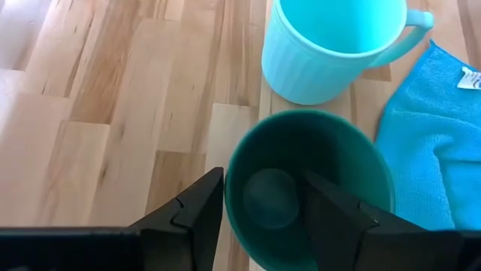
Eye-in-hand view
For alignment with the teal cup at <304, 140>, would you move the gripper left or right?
right
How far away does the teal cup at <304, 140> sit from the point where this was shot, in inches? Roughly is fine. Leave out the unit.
5
